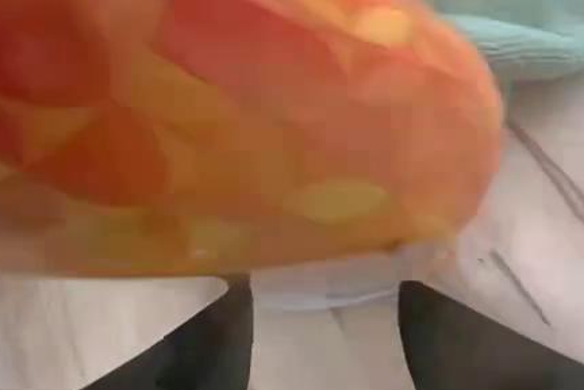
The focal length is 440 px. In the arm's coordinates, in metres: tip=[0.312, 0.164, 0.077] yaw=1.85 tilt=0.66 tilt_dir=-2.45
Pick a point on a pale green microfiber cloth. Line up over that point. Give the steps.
Pale green microfiber cloth: pixel (548, 25)
Going straight down, the gripper lands at: (364, 310)
Error right in the picture ~ 0.076 m
Error up in the picture ~ 0.103 m
Picture right, in the arm's axes = (cos(yaw), sin(yaw)) = (cos(1.85), sin(1.85)) = (-0.276, 0.961)
Picture up, in the arm's axes = (-sin(yaw), cos(yaw)) = (-0.961, -0.276)
Move = error right * picture right + error up * picture up = 0.076 * (-0.276, 0.961) + 0.103 * (-0.961, -0.276) = (-0.120, 0.045) m
New position = tip + move = (0.312, 0.164) + (-0.120, 0.045) = (0.192, 0.209) m
Length of the move = sqrt((-0.120)**2 + 0.045**2) = 0.128 m
Lined up already (within 0.02 m)? 0.128 >= 0.02, so no
